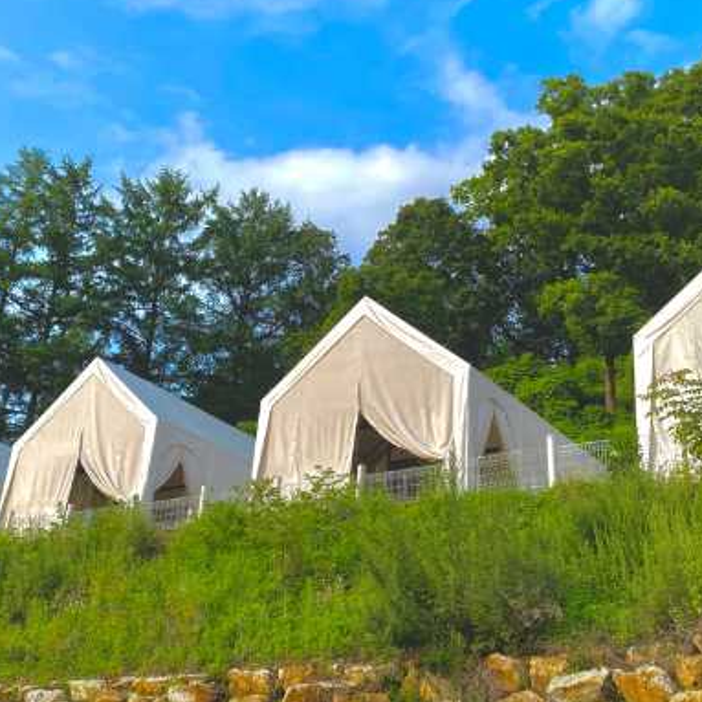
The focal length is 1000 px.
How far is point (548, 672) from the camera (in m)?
6.807
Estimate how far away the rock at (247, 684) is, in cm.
785.9
